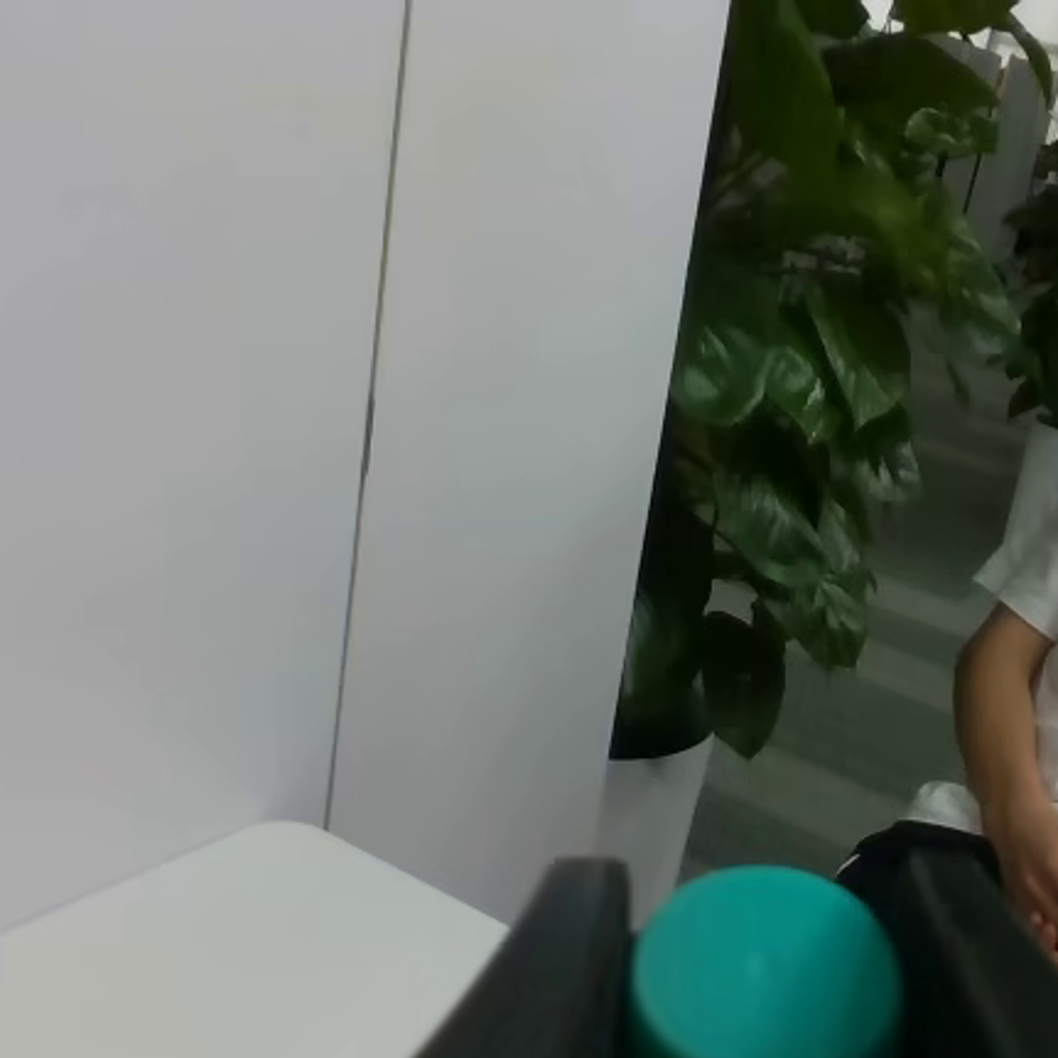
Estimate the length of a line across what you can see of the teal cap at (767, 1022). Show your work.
Physical size ≈ 1.9 cm
Endpoints: (632, 1022), (897, 1022)
Apparent size = 897 − 632 = 265 px
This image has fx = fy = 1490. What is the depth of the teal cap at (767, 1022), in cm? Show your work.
Depth = focal length × physical size ÷ apparent size = 1490 × 1.9 ÷ 265 = 10.7 cm
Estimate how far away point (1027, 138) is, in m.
3.474
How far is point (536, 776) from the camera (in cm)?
108.8
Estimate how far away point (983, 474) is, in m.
3.563
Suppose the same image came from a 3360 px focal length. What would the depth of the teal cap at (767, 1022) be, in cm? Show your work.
Depth = focal length × physical size ÷ apparent size = 3360 × 1.9 ÷ 265 = 24.1 cm
